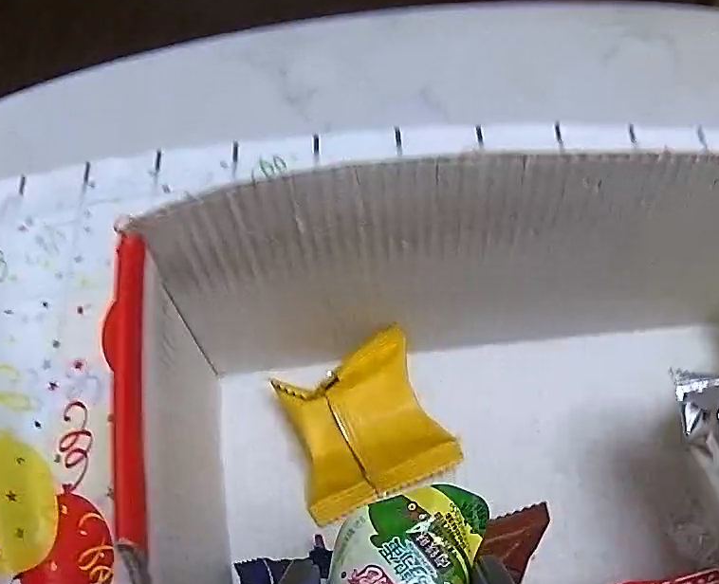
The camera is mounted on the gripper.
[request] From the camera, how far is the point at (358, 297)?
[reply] About 9.4 inches
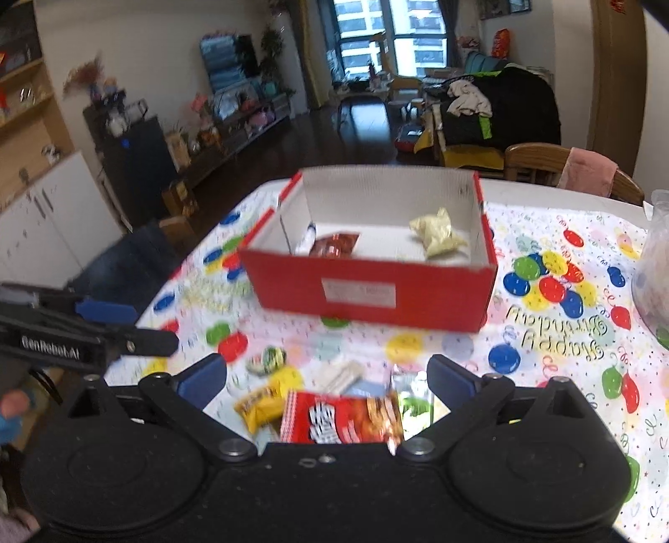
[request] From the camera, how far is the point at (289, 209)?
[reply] About 18.0 inches
